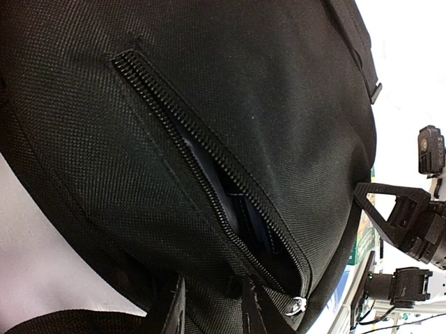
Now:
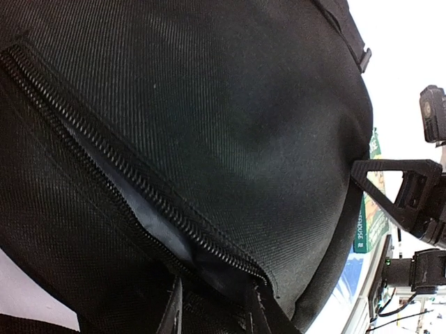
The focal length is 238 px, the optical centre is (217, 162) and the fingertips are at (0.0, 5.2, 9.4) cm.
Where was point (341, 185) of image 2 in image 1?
[347, 203]
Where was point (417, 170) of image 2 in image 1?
[409, 196]
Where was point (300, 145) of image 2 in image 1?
[326, 168]
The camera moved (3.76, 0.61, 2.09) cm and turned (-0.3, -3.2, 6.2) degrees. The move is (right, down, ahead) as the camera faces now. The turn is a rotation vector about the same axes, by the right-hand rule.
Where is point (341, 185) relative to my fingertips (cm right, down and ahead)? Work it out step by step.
Same point in image 1: (347, 203)
Lens distortion: too large to triangulate
Estimated depth ≈ 16.0 cm
Right of the camera ≈ 9.2 cm
Down from the camera ≈ 1.7 cm
Offset = (right, down, depth) - fingertips = (9.2, 1.7, 16.0) - (0.0, 5.2, 9.4) = (9.2, -3.5, 6.6) cm
Between the fingers? no
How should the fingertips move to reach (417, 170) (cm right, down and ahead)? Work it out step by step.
Same point in image 1: (409, 196)
Lens distortion: too large to triangulate
Estimated depth ≈ 15.8 cm
Right of the camera ≈ 17.7 cm
Down from the camera ≈ 0.7 cm
Offset = (right, down, depth) - fingertips = (17.7, 0.7, 15.8) - (0.0, 5.2, 9.4) = (17.7, -4.5, 6.4) cm
Between the fingers? no
